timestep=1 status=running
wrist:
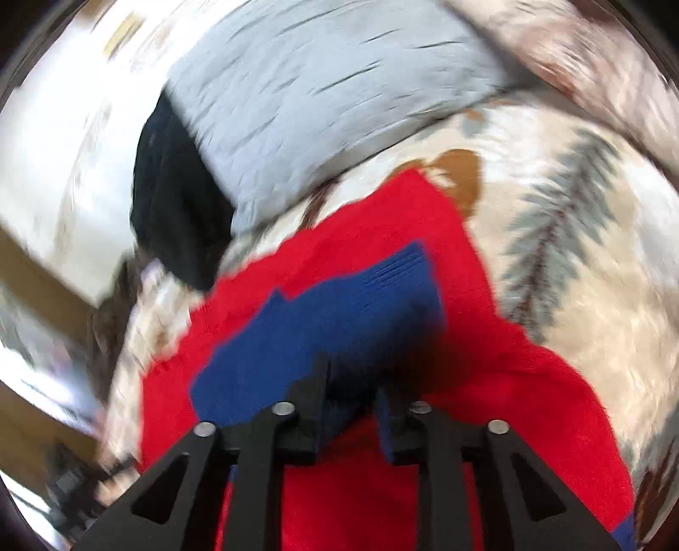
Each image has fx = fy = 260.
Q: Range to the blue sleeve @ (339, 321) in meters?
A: 0.133m
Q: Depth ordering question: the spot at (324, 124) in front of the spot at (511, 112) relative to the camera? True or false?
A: false
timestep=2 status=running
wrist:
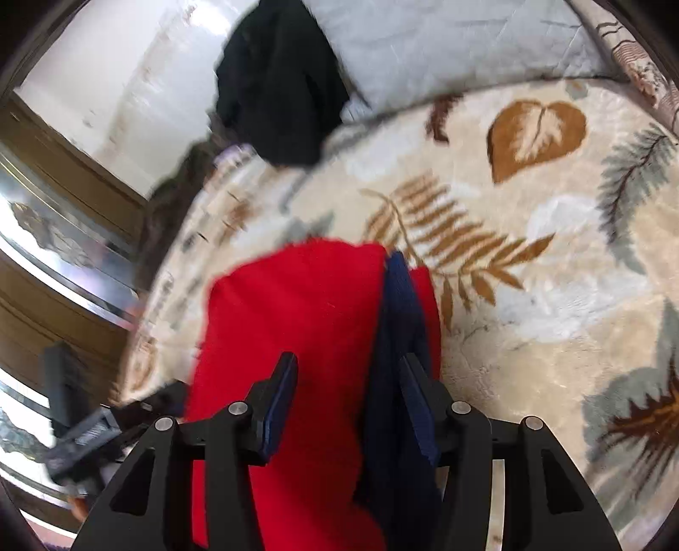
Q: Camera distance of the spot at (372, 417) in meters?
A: 0.114m
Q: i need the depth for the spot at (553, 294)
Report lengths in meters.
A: 0.121m
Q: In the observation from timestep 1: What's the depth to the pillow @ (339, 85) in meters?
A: 0.232m
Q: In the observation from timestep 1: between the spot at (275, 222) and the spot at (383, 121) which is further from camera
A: the spot at (275, 222)
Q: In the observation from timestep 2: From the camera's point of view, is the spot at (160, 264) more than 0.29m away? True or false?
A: true
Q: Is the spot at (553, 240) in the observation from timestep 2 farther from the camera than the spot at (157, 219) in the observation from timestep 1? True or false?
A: false
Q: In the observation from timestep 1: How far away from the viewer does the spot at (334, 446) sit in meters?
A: 0.111m
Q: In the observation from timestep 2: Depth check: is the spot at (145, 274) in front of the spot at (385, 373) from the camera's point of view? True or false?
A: false
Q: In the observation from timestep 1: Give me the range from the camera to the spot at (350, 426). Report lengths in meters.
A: 0.114m
